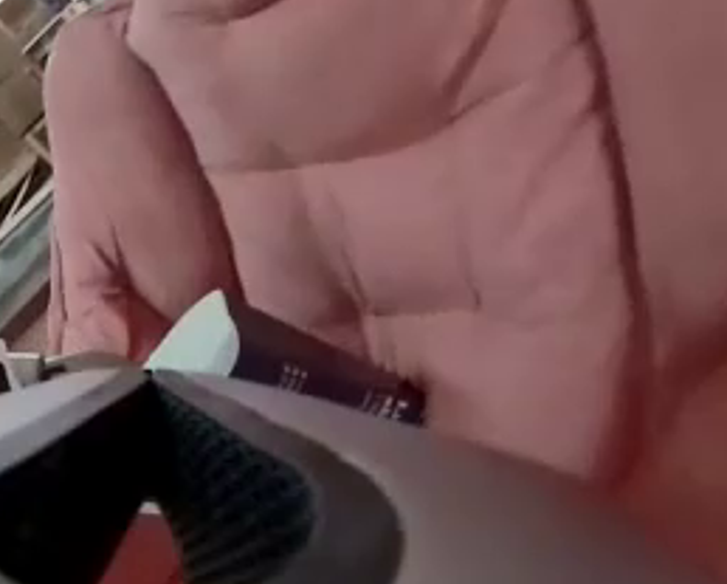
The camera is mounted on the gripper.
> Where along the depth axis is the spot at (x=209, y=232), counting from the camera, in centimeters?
36.0 cm
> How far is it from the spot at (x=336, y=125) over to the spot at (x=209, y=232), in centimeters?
14.8 cm
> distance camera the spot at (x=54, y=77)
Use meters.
0.309 m
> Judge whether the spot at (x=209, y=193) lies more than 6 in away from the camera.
yes
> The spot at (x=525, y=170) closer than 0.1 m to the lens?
no
